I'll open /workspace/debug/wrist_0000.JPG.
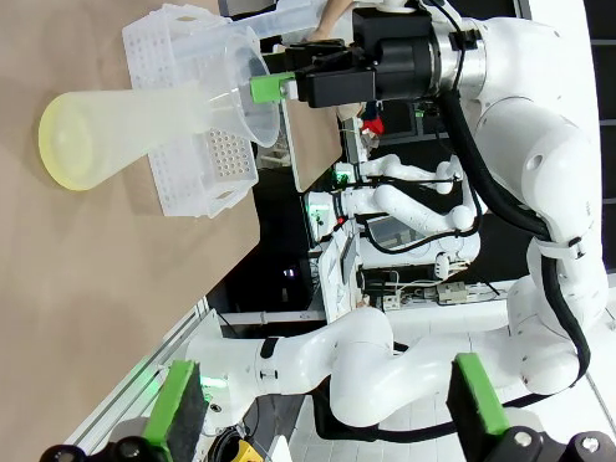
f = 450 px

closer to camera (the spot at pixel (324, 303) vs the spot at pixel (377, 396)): The spot at pixel (377, 396)
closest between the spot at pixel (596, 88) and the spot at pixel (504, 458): The spot at pixel (504, 458)
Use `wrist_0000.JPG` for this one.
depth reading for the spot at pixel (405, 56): 0.38 metres
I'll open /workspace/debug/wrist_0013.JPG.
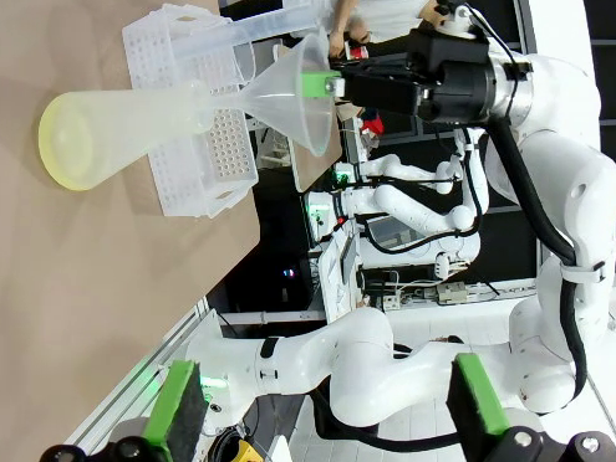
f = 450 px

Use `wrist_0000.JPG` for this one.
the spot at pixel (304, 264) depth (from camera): 2.79 metres
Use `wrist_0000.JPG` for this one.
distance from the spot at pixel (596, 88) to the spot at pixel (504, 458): 4.89 metres
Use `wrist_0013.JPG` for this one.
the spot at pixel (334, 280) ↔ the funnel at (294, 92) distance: 1.76 metres
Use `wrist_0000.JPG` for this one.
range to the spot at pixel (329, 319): 1.95 metres
